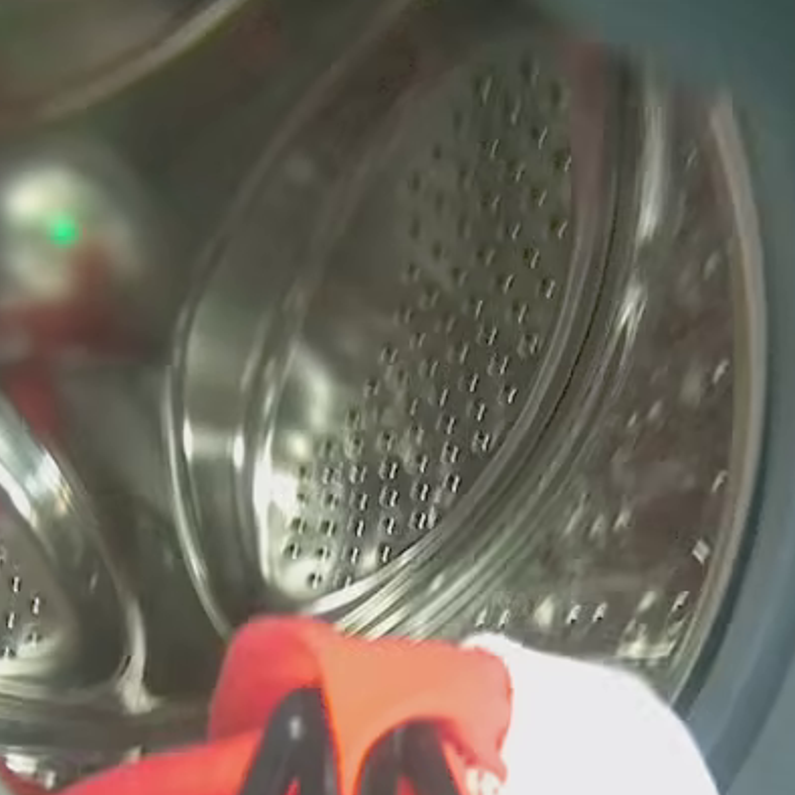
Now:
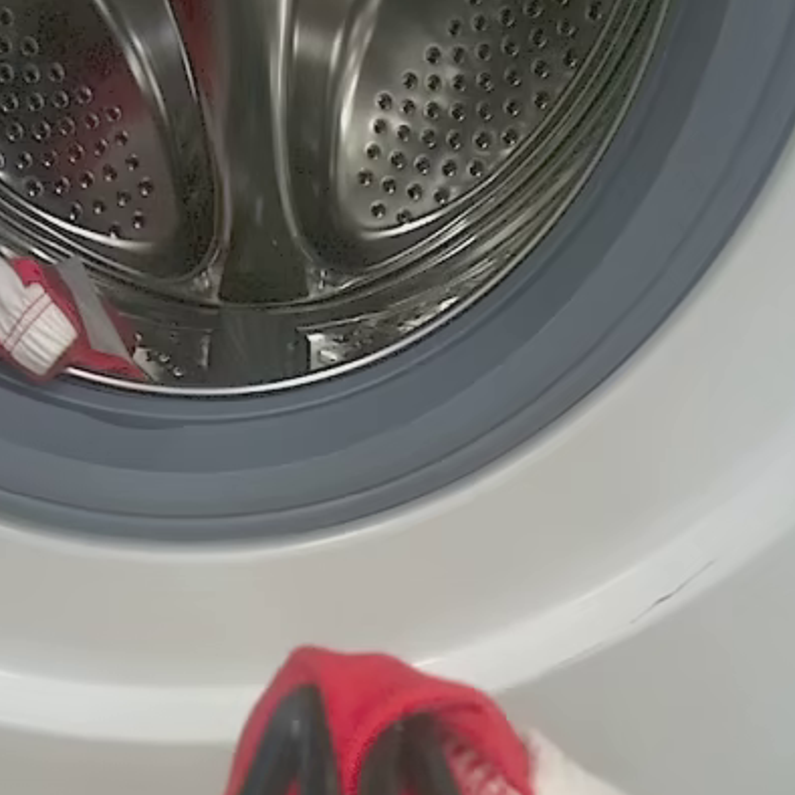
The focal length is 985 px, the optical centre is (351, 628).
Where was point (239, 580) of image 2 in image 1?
out of view
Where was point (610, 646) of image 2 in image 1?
out of view
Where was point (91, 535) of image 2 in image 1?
out of view
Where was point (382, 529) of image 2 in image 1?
out of view
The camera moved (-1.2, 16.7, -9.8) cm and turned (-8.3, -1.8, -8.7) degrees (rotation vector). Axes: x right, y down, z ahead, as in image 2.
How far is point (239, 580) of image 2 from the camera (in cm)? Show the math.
In image 1: out of view, so can't triangulate
Depth ≈ 35.2 cm
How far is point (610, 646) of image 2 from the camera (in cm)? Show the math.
In image 1: out of view, so can't triangulate
Depth ≈ 35.3 cm
